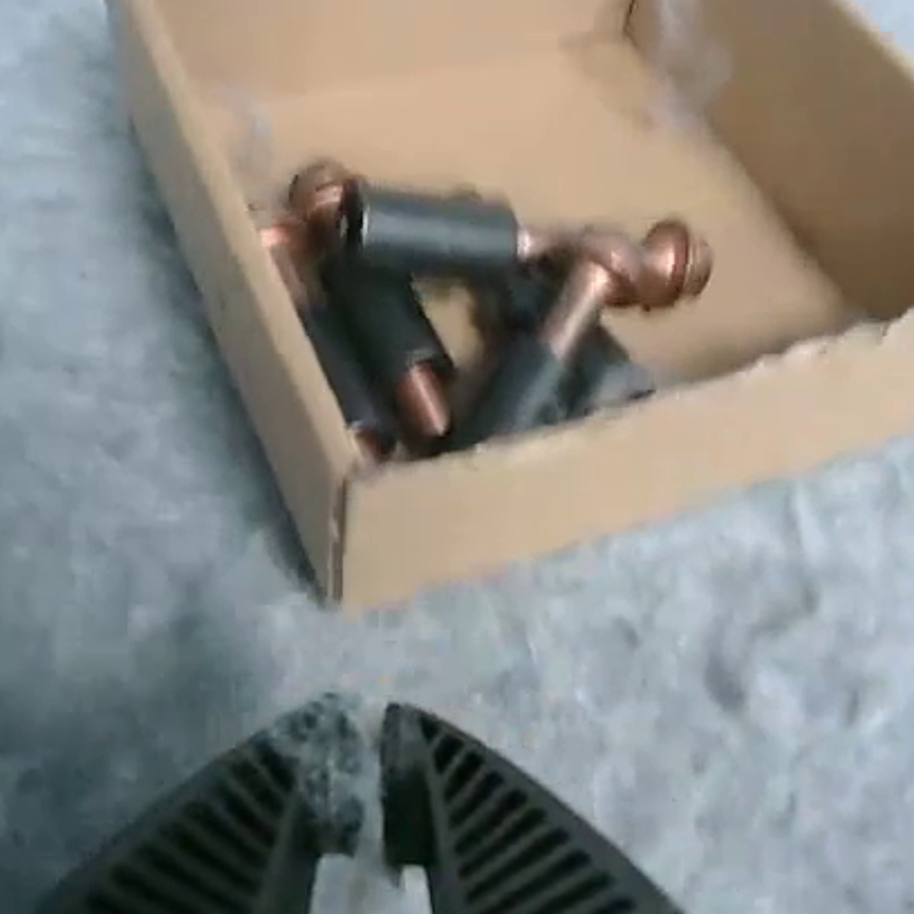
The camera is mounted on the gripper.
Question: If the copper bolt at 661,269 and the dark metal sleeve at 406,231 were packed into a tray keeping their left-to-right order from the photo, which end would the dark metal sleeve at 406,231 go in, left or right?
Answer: left

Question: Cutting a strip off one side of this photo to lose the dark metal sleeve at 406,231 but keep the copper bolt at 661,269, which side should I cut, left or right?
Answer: left

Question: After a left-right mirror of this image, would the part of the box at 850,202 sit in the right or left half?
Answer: left

